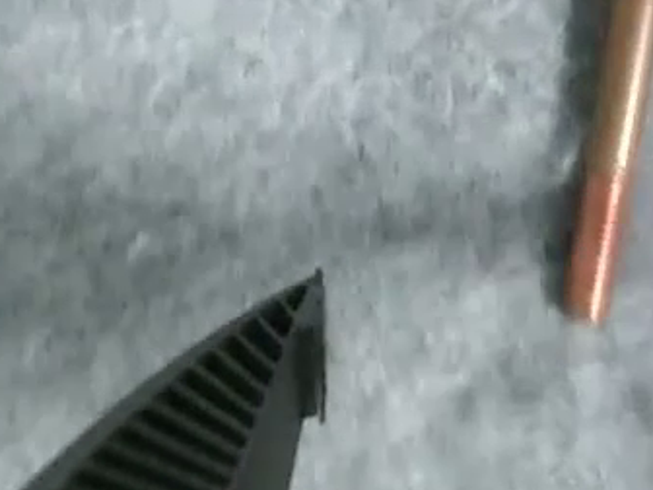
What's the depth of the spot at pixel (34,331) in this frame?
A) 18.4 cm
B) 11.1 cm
A) 18.4 cm
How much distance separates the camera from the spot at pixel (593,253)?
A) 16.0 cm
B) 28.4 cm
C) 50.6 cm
A) 16.0 cm
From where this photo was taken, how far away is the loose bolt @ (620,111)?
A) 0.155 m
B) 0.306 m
A) 0.155 m
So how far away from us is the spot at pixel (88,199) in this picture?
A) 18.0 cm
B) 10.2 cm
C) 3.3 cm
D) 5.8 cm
A) 18.0 cm
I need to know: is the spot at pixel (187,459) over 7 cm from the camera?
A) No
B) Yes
B) Yes
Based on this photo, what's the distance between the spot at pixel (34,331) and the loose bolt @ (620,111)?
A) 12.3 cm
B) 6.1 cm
A) 12.3 cm
